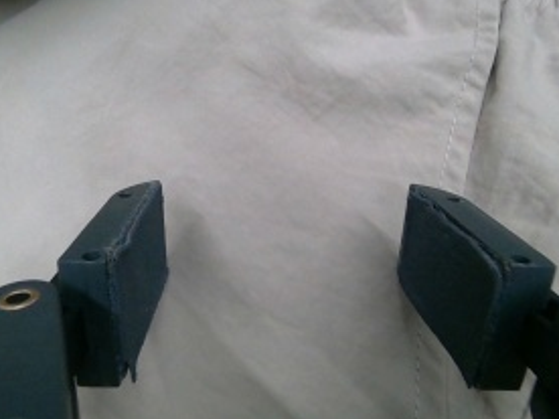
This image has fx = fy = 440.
> What's the depth of pixel (537, 322) in this frame? A rough figure will do. Use a full sentence.
Pixel (537, 322) sits 68 millimetres from the camera.
> Judging from the image, how far is pixel (181, 355) from pixel (537, 322)? A rough figure will do. Use a full sentence.
The distance of pixel (181, 355) from pixel (537, 322) is about 73 millimetres.
> checking depth order, pixel (237, 160) or pixel (92, 304) nearer the camera? Use a full sentence.
Looking at pixel (237, 160) and pixel (92, 304), the camera sits closer to pixel (92, 304).
